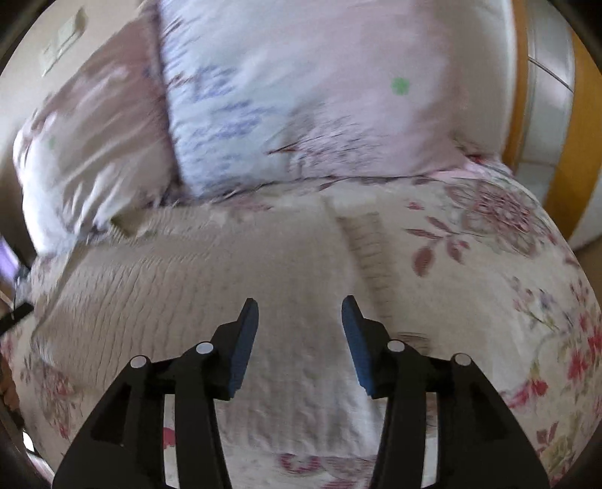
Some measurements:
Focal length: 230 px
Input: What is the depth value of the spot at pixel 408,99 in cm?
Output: By my estimate, the spot at pixel 408,99 is 20.4 cm from the camera.
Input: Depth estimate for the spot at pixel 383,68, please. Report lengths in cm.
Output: By my estimate, the spot at pixel 383,68 is 18.6 cm from the camera.
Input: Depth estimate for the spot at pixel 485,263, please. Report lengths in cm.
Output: The estimated depth of the spot at pixel 485,263 from the camera is 17.7 cm.
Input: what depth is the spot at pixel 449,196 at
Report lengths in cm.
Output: In this image, the depth of the spot at pixel 449,196 is roughly 25.1 cm.
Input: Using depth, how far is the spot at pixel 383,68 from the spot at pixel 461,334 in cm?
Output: The actual distance between the spot at pixel 383,68 and the spot at pixel 461,334 is close to 26.7 cm.
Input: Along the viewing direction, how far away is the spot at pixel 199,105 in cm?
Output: The range from the camera to the spot at pixel 199,105 is 22.6 cm.
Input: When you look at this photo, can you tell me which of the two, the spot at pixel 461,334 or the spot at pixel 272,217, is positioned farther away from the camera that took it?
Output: Of the spot at pixel 461,334 and the spot at pixel 272,217, the one with the larger depth is the spot at pixel 272,217.
